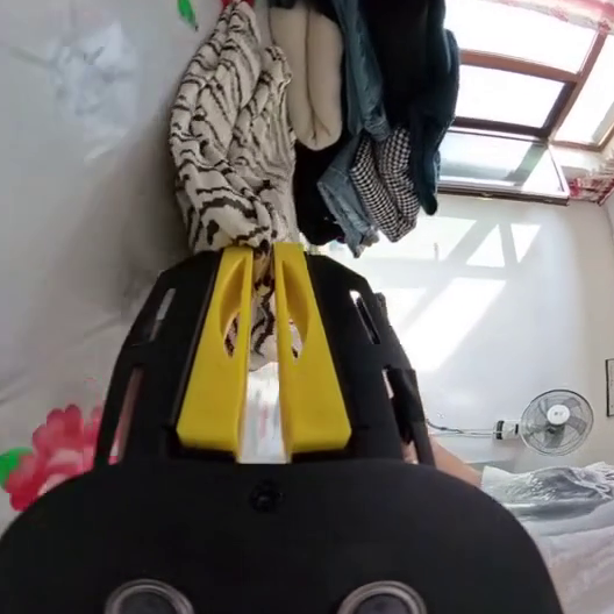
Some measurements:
Estimate the camera's range to point 359,218.
The depth of point 359,218 is 746 millimeters.
From point 27,385, how far is point 136,304?
From point 27,385 to point 136,304 it is 83 millimeters.
In terms of distance from the camera, by what margin does point 482,348 exceed point 411,84?
The depth gap between point 411,84 and the farther point 482,348 is 1577 millimeters.
Is the distance from the camera to point 457,152 smaller than the distance from the camera to point 136,304? (Y/N)
N
Does point 27,385 sit beyond the 58 millimeters mark from the camera? (Y/N)
Y
In three-dimensional space, how far apart are point 326,456 and point 482,348?
In the real scene, point 326,456 and point 482,348 are separated by 2294 millimeters, point to point.
How far into the scene is point 326,456, counting from the camera?
Point 326,456 appears at a camera distance of 69 millimeters.
